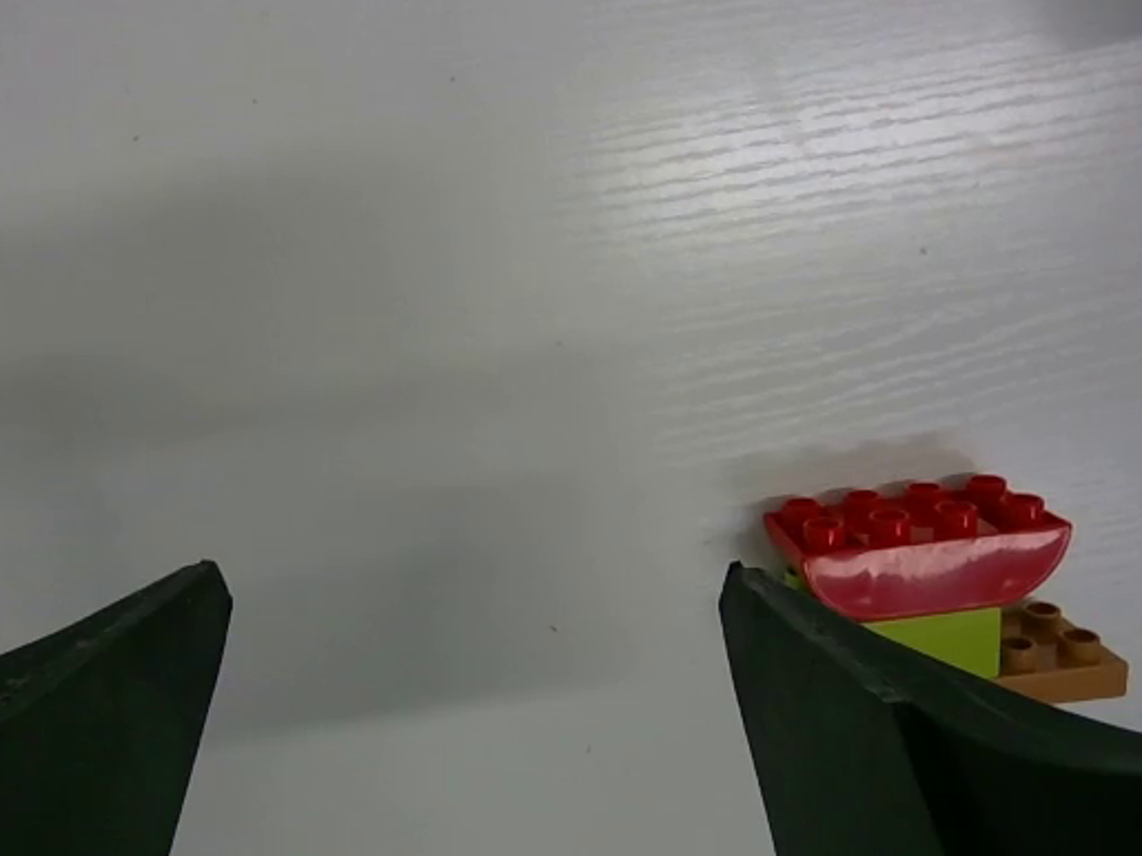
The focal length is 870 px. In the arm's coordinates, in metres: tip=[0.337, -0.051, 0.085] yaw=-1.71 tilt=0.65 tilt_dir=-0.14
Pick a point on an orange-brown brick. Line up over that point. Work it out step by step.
Orange-brown brick: pixel (1065, 661)
Spot straight below the gripper: (482, 478)
Gap right in the picture ≈ 0.143 m
Gap up in the picture ≈ -0.043 m
Picture right, in the arm's axes = (cos(yaw), sin(yaw)) = (cos(-1.71), sin(-1.71)) = (-0.139, -0.990)
Picture up, in the arm's axes = (-sin(yaw), cos(yaw)) = (0.990, -0.139)
Move = gap right × picture right + gap up × picture up = 0.143 × (-0.139, -0.990) + (-0.043) × (0.990, -0.139) = (-0.062, -0.136) m
New position = tip + move = (0.337, -0.051) + (-0.062, -0.136) = (0.275, -0.187) m
Distance to move = √((-0.062)² + (-0.136)²) = 0.149 m
Lined up already (within 0.02 m)? 0.149 ≥ 0.02, so no
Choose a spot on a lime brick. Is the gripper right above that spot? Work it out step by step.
Lime brick: pixel (950, 639)
Spot straight below the gripper: (482, 478)
Gap right in the picture ≈ 0.111 m
Gap up in the picture ≈ -0.034 m
Picture right, in the arm's axes = (cos(yaw), sin(yaw)) = (cos(-1.71), sin(-1.71)) = (-0.139, -0.990)
Picture up, in the arm's axes = (-sin(yaw), cos(yaw)) = (0.990, -0.139)
Move = gap right × picture right + gap up × picture up = 0.111 × (-0.139, -0.990) + (-0.034) × (0.990, -0.139) = (-0.049, -0.105) m
New position = tip + move = (0.337, -0.051) + (-0.049, -0.105) = (0.288, -0.156) m
Distance to move = √((-0.049)² + (-0.105)²) = 0.116 m
Lined up (within 0.02 m)? 0.116 ≥ 0.02, so no
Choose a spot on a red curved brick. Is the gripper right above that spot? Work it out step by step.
Red curved brick: pixel (919, 546)
Spot straight below the gripper: (482, 478)
Gap right in the picture ≈ 0.101 m
Gap up in the picture ≈ -0.010 m
Picture right, in the arm's axes = (cos(yaw), sin(yaw)) = (cos(-1.71), sin(-1.71)) = (-0.139, -0.990)
Picture up, in the arm's axes = (-sin(yaw), cos(yaw)) = (0.990, -0.139)
Move = gap right × picture right + gap up × picture up = 0.101 × (-0.139, -0.990) + (-0.010) × (0.990, -0.139) = (-0.024, -0.099) m
New position = tip + move = (0.337, -0.051) + (-0.024, -0.099) = (0.313, -0.150) m
Distance to move = √((-0.024)² + (-0.099)²) = 0.102 m
Lined up (within 0.02 m)? 0.102 ≥ 0.02, so no
